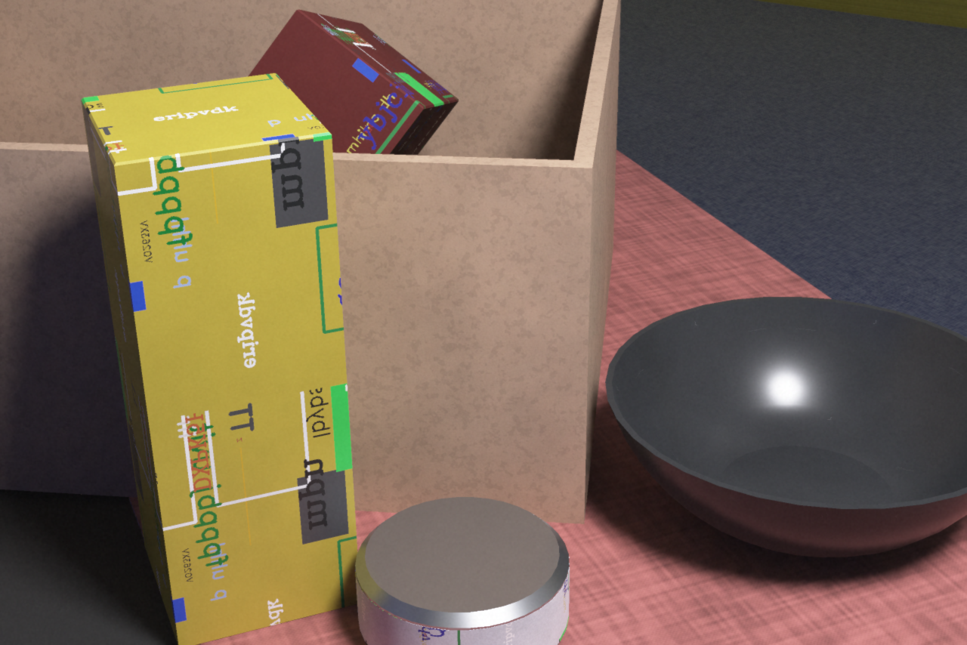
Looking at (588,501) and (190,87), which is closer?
(190,87)

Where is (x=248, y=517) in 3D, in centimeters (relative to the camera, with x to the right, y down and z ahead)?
(-9.1, 7.6, 57.4)

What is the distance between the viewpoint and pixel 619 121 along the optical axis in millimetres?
3059

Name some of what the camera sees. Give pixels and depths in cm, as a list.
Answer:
- bowl (800, 421): 72.1 cm

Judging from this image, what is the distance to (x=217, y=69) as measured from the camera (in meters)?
0.896

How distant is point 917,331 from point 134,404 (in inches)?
14.54

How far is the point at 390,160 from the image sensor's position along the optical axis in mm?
595

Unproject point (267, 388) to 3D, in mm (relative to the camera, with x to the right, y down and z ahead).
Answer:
(-81, 25, 553)

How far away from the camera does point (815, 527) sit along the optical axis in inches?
22.92

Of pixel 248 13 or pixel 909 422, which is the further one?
pixel 248 13

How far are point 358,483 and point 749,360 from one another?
0.205 metres

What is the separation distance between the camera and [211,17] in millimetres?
882

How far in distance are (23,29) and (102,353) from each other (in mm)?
332

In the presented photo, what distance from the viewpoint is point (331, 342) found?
1.821ft

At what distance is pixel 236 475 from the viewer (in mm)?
564

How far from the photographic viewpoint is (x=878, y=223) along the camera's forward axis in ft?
8.450

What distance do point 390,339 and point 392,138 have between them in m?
0.092

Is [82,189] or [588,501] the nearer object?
[82,189]
